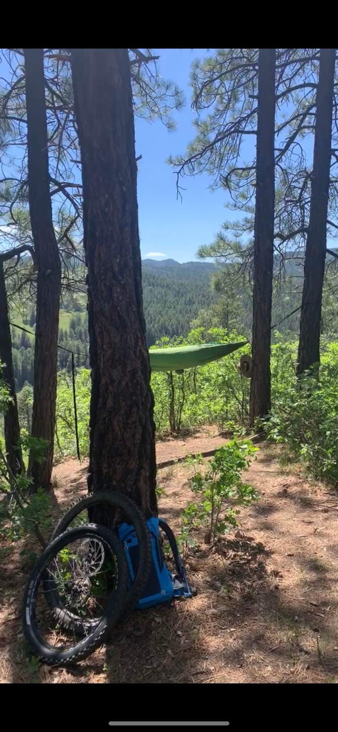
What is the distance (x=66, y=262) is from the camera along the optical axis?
180 inches

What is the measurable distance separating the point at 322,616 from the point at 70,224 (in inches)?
165

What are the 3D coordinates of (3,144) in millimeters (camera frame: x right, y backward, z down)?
(-1579, -3822, -2104)

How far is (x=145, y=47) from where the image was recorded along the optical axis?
111 centimetres

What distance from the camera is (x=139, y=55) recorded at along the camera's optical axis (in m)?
2.50

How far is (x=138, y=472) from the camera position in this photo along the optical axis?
5.65ft

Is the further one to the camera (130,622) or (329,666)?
(130,622)

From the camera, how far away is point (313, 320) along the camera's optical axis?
448cm

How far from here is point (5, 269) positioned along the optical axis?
4246mm

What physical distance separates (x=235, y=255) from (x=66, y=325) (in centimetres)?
6459

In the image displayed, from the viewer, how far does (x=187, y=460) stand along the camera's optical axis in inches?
91.9

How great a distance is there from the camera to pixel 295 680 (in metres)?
1.21

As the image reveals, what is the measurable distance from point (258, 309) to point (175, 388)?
2.38m

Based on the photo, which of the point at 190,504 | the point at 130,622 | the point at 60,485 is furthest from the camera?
the point at 60,485

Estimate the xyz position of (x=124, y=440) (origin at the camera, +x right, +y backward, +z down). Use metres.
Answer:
(-0.19, -1.70, 0.31)

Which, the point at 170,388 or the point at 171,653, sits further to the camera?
the point at 170,388

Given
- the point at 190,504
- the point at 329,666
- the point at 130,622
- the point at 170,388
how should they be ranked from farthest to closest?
the point at 170,388 → the point at 190,504 → the point at 130,622 → the point at 329,666

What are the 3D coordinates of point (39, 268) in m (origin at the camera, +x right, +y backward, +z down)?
(-1.13, -3.49, -0.85)

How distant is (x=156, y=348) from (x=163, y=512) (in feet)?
10.2

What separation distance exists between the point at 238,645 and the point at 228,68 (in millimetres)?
5215

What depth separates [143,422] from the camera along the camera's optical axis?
67.6 inches

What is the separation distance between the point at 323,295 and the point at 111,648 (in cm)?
565
